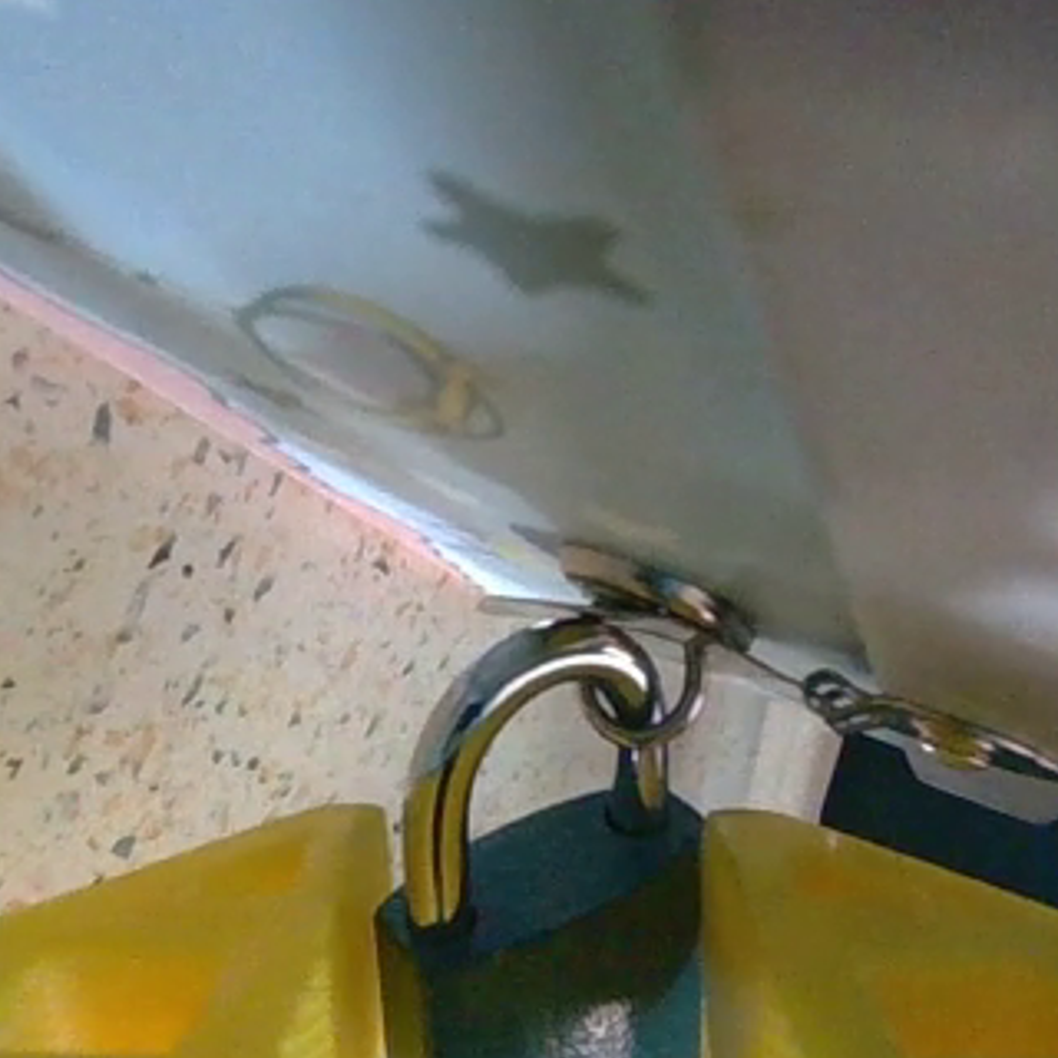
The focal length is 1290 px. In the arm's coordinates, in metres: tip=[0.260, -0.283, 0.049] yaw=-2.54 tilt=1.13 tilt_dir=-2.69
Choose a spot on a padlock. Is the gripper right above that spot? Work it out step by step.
Padlock: at (543, 943)
Going straight down, the gripper lands at: (543, 871)
Offset right in the image: about -0.006 m
Offset up in the image: about 0.002 m
Image right, in the arm's axes = (cos(yaw), sin(yaw)) = (cos(-2.54), sin(-2.54)) = (-0.824, -0.566)
Image up, in the arm's axes = (-sin(yaw), cos(yaw)) = (0.566, -0.824)
Move = offset right * image right + offset up * image up = -0.006 * (-0.824, -0.566) + 0.002 * (0.566, -0.824) = (0.006, 0.002) m
Goal = tip + move = (0.260, -0.283) + (0.006, 0.002) = (0.266, -0.281) m
Length of the move = sqrt(0.006^2 + 0.002^2) = 0.006 m
Lined up (within 0.02 m)? 0.006 < 0.02, so yes
